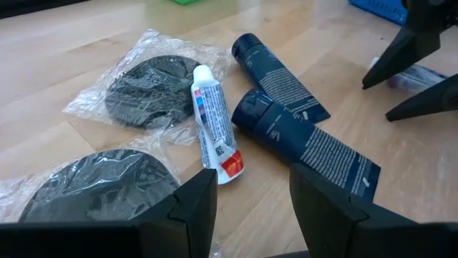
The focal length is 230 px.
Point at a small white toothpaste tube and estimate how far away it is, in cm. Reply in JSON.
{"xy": [214, 125], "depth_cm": 14.0}
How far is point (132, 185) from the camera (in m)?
0.121
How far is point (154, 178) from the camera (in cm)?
12.7
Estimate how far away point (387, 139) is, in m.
0.172
